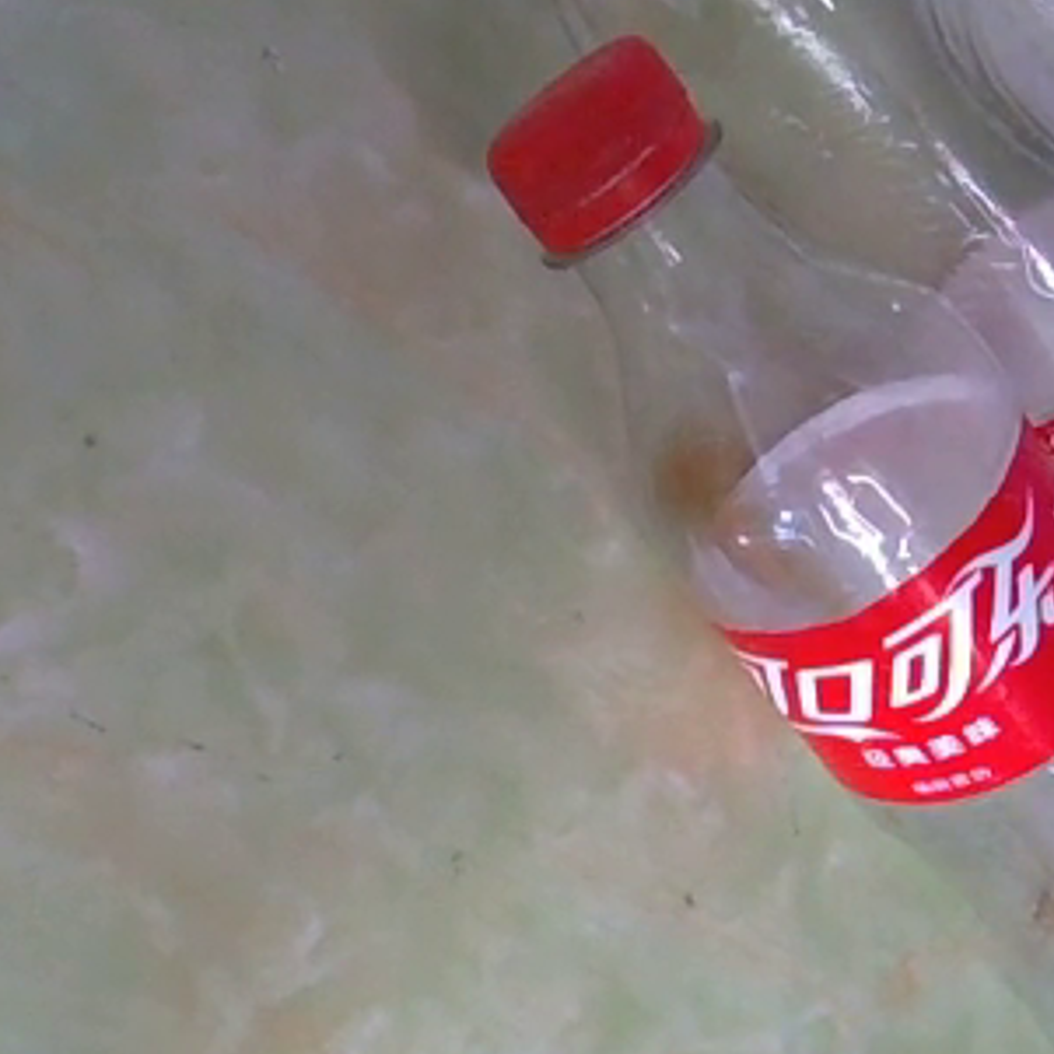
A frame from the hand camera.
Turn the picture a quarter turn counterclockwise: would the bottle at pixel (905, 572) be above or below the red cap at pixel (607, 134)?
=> above
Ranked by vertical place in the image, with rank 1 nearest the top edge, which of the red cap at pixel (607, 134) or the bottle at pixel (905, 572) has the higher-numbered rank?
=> the bottle
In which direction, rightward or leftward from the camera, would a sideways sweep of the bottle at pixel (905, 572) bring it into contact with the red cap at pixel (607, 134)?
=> leftward
